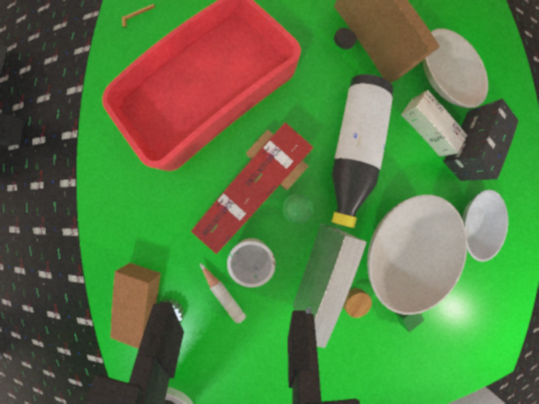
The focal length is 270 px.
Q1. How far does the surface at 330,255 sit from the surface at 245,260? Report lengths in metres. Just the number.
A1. 0.126

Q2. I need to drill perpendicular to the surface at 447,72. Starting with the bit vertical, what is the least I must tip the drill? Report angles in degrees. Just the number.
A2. 0

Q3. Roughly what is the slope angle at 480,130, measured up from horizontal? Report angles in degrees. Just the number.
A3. 90

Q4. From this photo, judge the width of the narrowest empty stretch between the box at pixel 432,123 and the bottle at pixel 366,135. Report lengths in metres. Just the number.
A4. 0.036

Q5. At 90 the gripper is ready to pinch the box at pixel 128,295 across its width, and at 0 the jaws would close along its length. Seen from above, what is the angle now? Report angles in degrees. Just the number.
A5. 77

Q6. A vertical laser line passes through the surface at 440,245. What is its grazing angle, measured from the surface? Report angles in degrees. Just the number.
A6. 46

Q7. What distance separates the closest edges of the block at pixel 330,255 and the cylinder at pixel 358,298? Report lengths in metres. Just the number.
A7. 0.047

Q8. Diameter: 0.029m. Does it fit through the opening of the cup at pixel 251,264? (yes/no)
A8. yes

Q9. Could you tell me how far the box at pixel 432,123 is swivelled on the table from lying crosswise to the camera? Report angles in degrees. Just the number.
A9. 40

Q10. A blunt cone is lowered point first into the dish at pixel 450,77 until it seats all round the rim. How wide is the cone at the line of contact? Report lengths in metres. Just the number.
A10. 0.136

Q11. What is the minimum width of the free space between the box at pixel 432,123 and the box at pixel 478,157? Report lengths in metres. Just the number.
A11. 0.008

